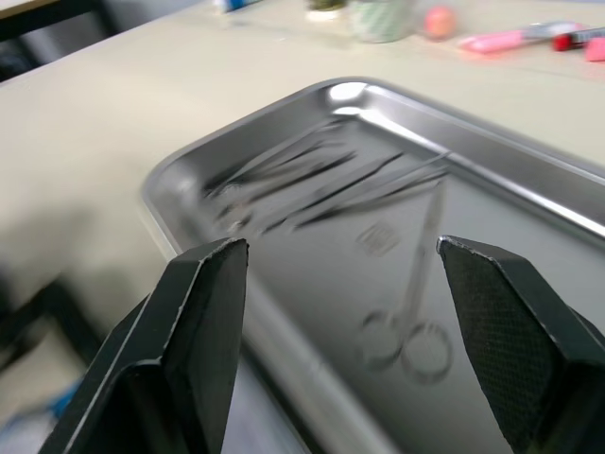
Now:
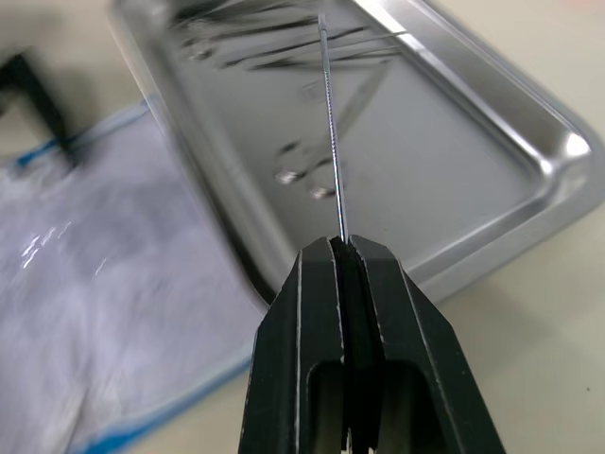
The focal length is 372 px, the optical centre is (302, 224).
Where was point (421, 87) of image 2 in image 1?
[491, 205]
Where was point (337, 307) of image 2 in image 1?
on the gripper
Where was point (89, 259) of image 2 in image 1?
out of view
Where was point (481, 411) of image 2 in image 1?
on the gripper
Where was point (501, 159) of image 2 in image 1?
out of view
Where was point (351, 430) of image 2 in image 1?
on the gripper
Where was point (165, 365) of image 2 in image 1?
out of view
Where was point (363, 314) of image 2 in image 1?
on the gripper
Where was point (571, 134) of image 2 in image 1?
out of view
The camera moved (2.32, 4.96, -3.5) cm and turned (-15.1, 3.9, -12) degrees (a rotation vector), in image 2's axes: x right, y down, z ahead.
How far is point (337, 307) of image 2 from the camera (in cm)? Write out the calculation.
Match in image 1: it moves with the camera, so can't triangulate
Depth by eye ≈ 6.3 cm
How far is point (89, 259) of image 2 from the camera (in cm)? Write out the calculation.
Match in image 1: out of view, so can't triangulate
Depth by eye ≈ 17.6 cm
